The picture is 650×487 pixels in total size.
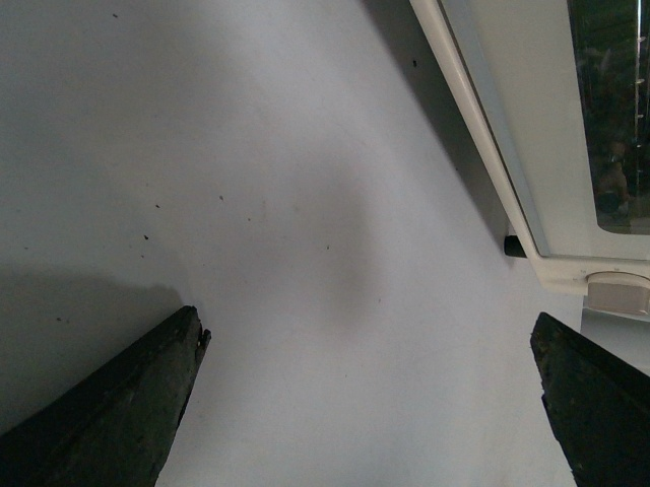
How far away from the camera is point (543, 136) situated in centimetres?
17.1

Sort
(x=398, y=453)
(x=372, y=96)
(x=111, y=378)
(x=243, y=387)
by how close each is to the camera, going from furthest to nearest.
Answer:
(x=398, y=453), (x=372, y=96), (x=243, y=387), (x=111, y=378)

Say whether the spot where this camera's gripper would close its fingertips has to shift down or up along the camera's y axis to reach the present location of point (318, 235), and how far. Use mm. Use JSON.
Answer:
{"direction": "up", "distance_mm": 23}

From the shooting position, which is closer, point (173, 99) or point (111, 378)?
point (111, 378)

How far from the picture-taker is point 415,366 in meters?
0.207

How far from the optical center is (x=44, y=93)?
0.241 feet

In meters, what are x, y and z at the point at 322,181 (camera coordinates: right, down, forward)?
(-0.001, -0.023, 0.139)

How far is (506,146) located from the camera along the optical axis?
184mm

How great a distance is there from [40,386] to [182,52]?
0.078 meters

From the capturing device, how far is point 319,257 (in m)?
0.140

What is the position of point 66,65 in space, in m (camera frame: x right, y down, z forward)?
(-0.049, -0.035, 0.076)

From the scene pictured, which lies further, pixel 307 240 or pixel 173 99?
pixel 307 240

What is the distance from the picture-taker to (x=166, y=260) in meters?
0.094

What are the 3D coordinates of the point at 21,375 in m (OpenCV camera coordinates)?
(-0.055, 0.023, 0.073)

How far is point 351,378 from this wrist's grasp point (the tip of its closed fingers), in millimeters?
67

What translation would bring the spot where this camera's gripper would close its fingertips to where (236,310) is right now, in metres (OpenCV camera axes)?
(-0.035, -0.002, 0.010)

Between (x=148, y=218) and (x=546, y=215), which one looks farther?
(x=546, y=215)

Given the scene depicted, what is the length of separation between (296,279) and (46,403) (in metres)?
0.072

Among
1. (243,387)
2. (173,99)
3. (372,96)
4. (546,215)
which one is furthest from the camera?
(546,215)

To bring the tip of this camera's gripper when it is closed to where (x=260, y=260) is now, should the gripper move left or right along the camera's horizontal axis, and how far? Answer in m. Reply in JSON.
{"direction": "left", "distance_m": 0.029}

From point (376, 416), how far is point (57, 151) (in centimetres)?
15.5

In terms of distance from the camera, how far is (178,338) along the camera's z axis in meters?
0.084

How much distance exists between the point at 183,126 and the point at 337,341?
92mm

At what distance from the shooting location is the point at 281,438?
129mm

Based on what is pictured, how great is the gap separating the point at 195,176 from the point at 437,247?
0.510 ft

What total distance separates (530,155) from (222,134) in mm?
147

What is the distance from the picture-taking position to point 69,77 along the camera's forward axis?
7.7 cm
